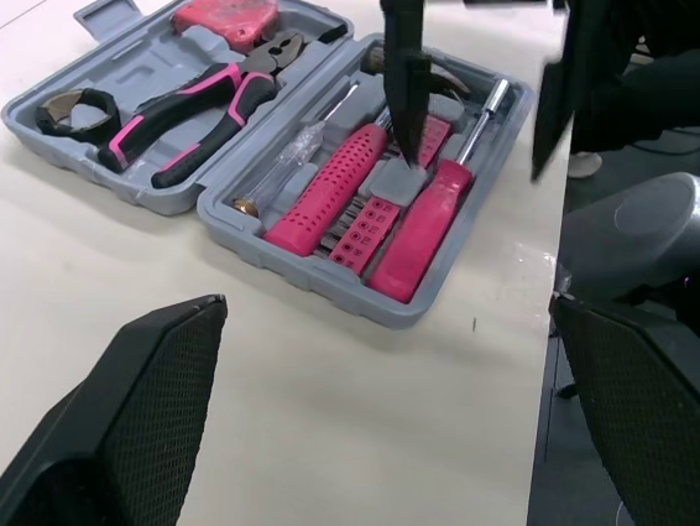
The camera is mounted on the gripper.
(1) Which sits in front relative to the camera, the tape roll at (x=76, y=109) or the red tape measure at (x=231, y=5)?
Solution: the tape roll
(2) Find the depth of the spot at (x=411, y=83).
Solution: 21.8 cm
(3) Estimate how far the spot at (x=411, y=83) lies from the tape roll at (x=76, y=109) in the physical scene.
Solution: 18.9 cm
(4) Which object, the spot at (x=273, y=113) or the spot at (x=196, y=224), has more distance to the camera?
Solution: the spot at (x=273, y=113)
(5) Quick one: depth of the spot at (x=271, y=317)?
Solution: 21.5 cm
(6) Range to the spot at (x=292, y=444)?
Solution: 18.3 cm
